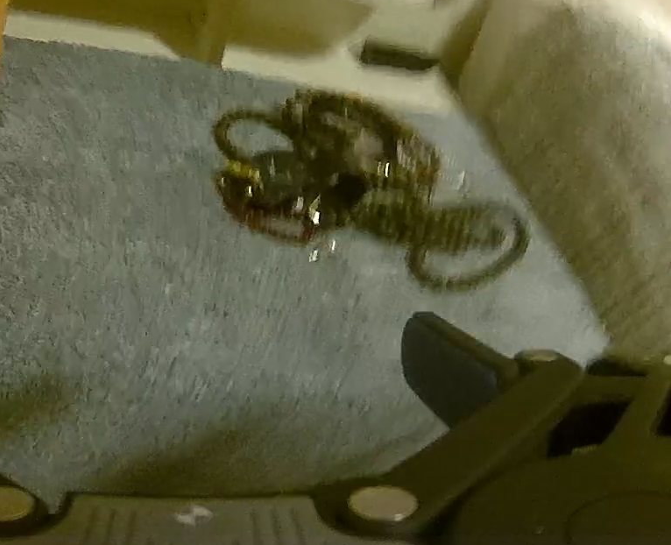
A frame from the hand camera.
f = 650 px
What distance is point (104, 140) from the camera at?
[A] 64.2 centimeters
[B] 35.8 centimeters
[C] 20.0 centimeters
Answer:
[B] 35.8 centimeters
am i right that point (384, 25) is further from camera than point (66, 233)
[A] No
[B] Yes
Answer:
[B] Yes
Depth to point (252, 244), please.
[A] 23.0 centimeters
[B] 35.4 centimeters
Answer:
[B] 35.4 centimeters
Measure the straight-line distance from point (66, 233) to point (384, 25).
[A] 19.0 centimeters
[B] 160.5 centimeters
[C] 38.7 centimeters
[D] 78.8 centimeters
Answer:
[C] 38.7 centimeters
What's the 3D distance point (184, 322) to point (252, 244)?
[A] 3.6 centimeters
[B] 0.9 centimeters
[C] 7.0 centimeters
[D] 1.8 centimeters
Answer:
[C] 7.0 centimeters
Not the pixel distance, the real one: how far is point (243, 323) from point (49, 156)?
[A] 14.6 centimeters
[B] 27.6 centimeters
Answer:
[A] 14.6 centimeters
